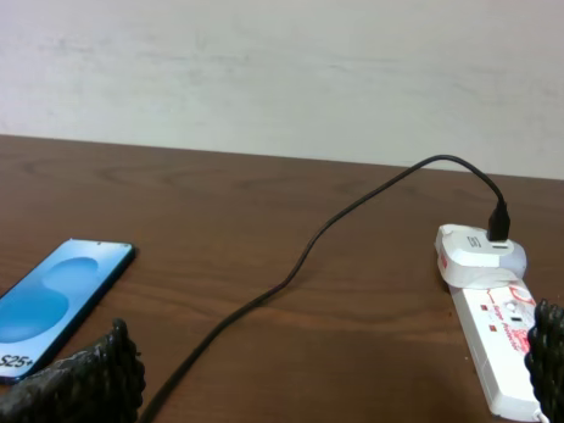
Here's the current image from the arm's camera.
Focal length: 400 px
### Forward distance along the gripper's pointing direction, fingertips to the white adapter at (x=481, y=265)?
approximately 20.9 cm

### In which lateral direction, left or right, does the white adapter at (x=481, y=265) sit relative to the gripper?
right

### The distance from the gripper fingertips to the phone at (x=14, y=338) is what?
approximately 30.6 cm

